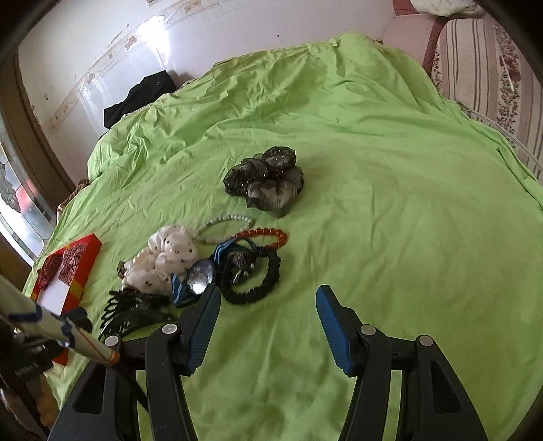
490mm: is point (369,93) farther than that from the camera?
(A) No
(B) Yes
A
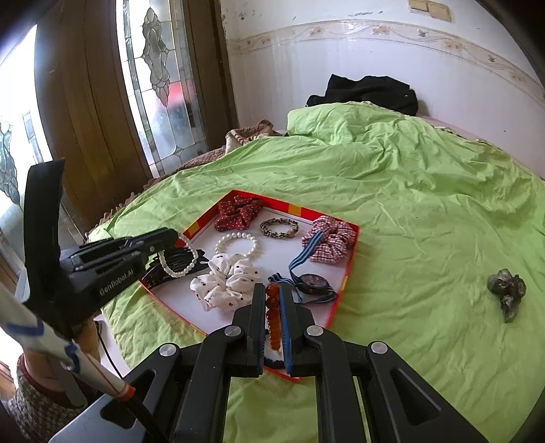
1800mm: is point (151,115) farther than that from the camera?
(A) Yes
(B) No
B
